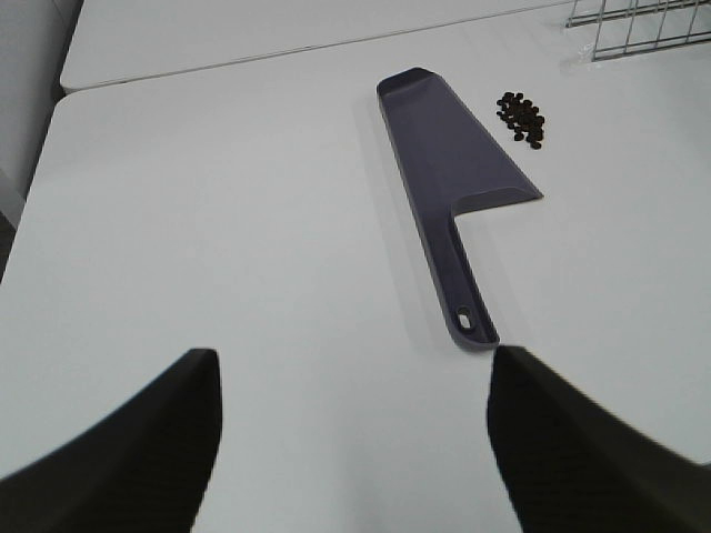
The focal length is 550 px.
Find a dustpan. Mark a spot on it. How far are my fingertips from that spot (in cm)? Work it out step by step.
Where the fingertips would meet: at (353, 386), depth ≈ 12.1 cm
Dustpan: at (450, 194), depth ≈ 50.6 cm
Ahead = object depth − fingertip depth = 50.6 − 12.1 = 38.5 cm
Right of the fingertips ≈ 9.0 cm
Down from the fingertips ≈ -7.6 cm
Straight-line distance = √(ahead² + right² + down²) = √(38.5² + 9.0² + (-7.6)²) = 40.3 cm
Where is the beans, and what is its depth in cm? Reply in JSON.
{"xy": [522, 117], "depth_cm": 57.0}
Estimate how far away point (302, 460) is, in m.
0.363
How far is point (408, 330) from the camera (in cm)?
42.0
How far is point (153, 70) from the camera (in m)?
0.696
